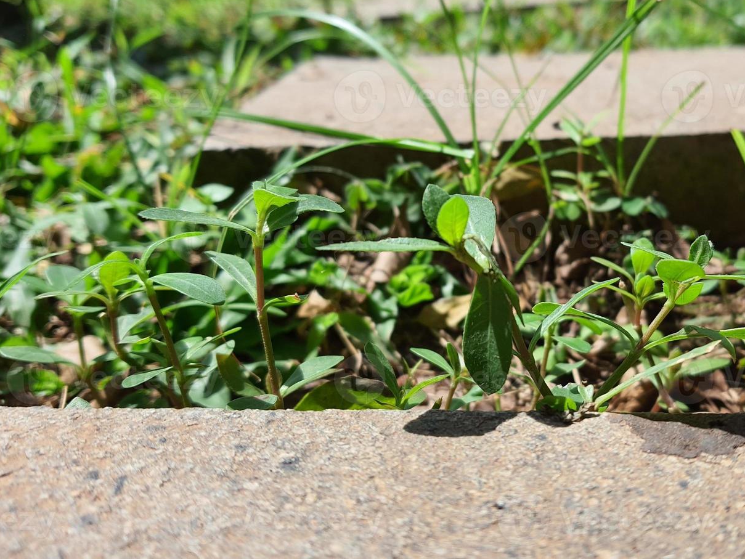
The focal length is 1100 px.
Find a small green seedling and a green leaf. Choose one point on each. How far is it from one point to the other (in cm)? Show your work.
Small green seedling: at (249, 278), depth ≈ 36.8 cm
Green leaf: at (389, 246), depth ≈ 33.1 cm
Offset in the image plane ≈ 5.1 cm
Depth offset = 36.8 − 33.1 = 3.7 cm
Distance = √(offset in the image plane² + depth offset²) = √(5.1² + 3.7²) = 6.3 cm
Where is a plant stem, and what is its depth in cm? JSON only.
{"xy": [264, 318], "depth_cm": 36.8}
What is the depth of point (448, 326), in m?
0.47
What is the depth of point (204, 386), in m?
0.41
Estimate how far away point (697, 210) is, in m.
0.55
